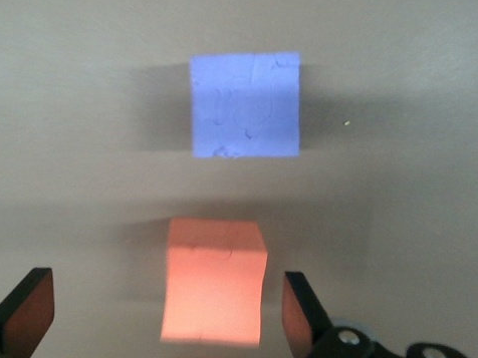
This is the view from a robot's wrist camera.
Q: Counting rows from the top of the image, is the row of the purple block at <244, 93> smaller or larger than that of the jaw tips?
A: The row number is smaller for the purple block at <244, 93>.
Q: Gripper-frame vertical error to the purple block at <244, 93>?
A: Move 87 millimeters up.
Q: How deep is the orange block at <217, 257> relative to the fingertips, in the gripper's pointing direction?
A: 71 millimeters along the approach axis.
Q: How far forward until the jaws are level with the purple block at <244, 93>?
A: Approx. 71 millimeters.
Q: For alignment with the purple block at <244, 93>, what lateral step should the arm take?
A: From here, 40 millimeters to the right.
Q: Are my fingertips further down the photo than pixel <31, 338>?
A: No.
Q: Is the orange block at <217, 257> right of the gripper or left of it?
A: Going by the photo, right.
